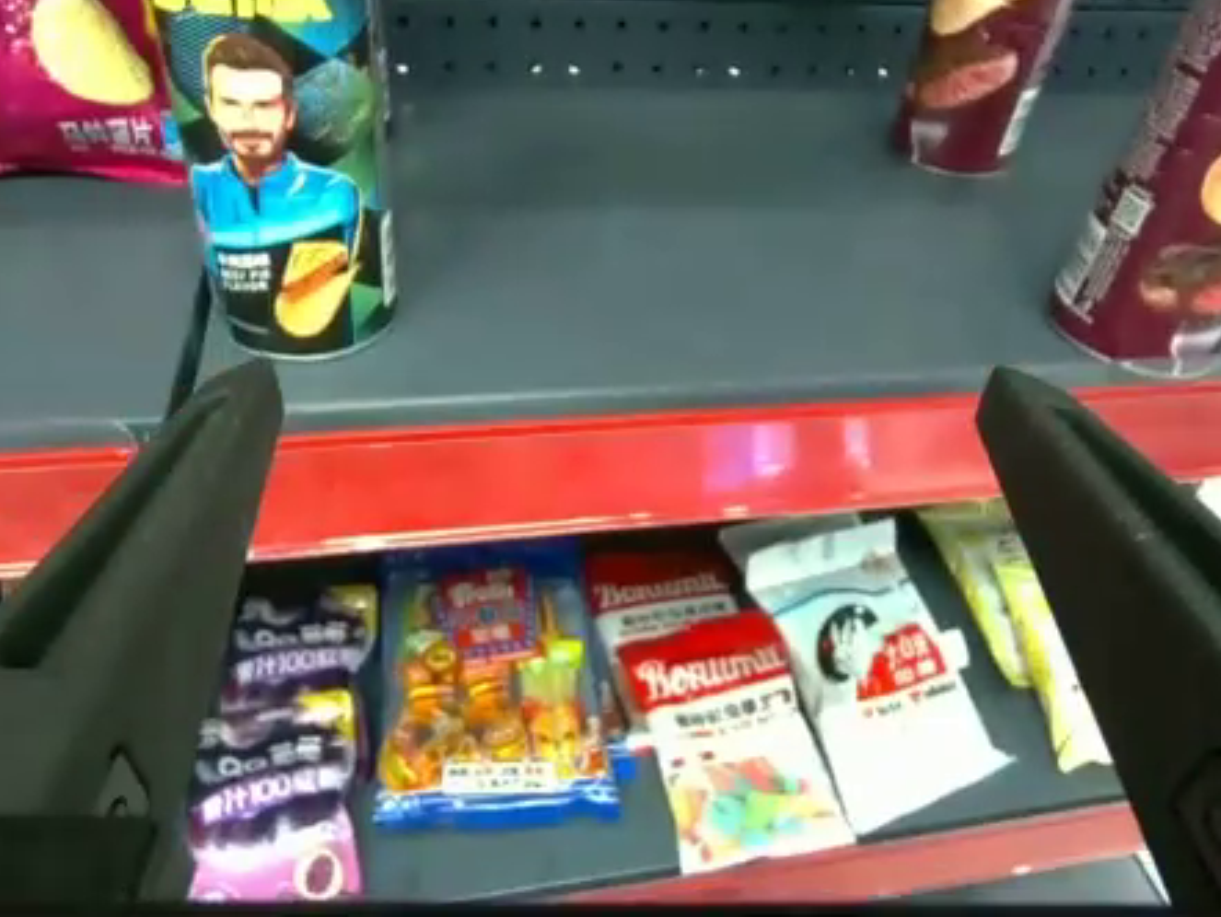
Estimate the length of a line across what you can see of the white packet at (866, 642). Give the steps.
True span ≈ 21.2 cm
Edge pixels: (815, 529), (937, 799)
Span in the image = √((937 - 815)² + (799 - 529)²) = 296 px
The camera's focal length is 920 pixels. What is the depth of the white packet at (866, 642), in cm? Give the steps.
Distance from the camera = focal length × true span / span in the image = 920 × 21.2 / 296 = 65.9 cm
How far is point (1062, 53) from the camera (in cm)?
58.7
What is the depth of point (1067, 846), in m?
0.682
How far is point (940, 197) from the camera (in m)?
0.462
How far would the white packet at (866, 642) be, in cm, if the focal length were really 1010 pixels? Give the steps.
Distance from the camera = focal length × true span / span in the image = 1010 × 21.2 / 296 = 72.3 cm
